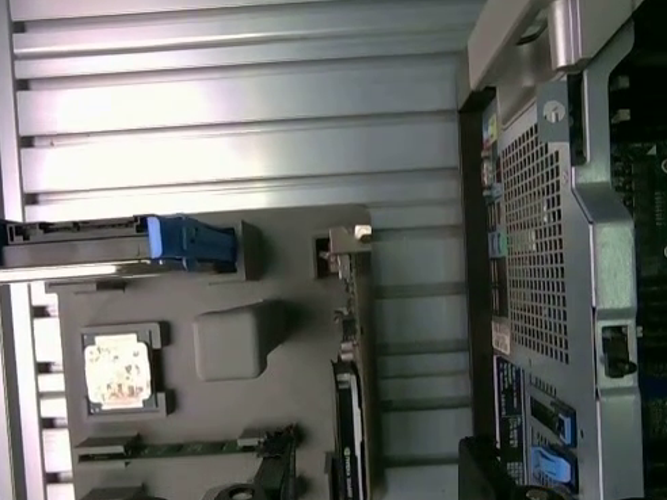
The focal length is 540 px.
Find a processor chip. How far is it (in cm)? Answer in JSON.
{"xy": [115, 358], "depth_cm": 35.5}
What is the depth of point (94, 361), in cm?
35.5
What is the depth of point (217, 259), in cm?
29.3
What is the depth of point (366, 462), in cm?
29.8
